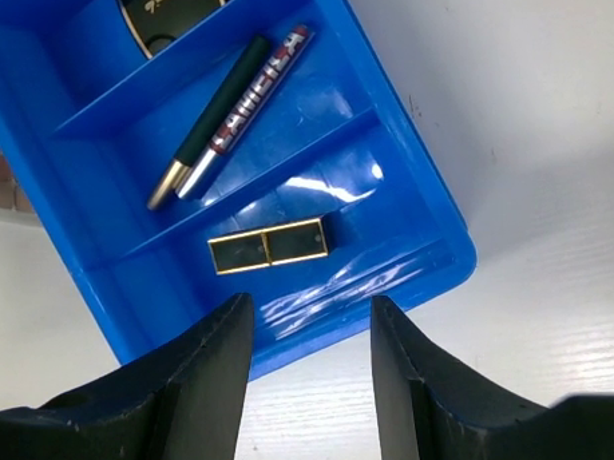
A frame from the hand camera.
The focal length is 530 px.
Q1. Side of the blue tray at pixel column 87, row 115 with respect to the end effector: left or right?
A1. left

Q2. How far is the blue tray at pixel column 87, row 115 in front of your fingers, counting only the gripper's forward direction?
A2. 6 in

